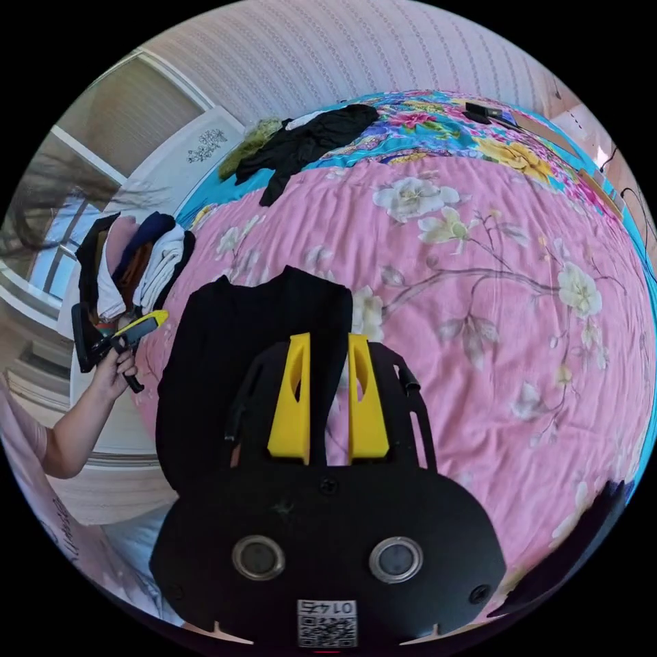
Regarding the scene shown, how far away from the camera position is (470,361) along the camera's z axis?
0.17 m

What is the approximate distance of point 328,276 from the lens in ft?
0.88

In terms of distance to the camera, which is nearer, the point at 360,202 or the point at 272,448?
the point at 272,448

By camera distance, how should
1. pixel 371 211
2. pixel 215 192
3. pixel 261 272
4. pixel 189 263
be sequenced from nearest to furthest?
pixel 371 211
pixel 261 272
pixel 189 263
pixel 215 192

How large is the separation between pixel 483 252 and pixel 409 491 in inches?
10.36

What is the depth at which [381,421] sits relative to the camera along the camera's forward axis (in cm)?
6.8

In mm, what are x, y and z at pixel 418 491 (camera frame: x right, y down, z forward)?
(25, 44, 41)

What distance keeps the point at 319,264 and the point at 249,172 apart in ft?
2.27

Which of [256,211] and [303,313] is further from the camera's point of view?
[256,211]

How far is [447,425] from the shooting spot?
0.536ft

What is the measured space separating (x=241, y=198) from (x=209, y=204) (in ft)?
1.04

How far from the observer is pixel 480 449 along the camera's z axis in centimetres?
14.0

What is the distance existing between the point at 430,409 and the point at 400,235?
224 mm

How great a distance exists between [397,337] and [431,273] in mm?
89

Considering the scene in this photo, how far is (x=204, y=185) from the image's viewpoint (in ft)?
2.87

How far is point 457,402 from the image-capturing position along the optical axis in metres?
0.17

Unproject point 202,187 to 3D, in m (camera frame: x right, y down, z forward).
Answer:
(-0.846, -0.979, 0.873)

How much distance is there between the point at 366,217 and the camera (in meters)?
0.27

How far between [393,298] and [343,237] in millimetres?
131

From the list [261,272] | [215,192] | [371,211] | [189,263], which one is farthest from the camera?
[215,192]

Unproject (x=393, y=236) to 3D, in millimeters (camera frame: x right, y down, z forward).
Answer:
(88, -139, 240)

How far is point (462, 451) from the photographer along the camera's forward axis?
148mm

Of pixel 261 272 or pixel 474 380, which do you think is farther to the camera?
pixel 261 272
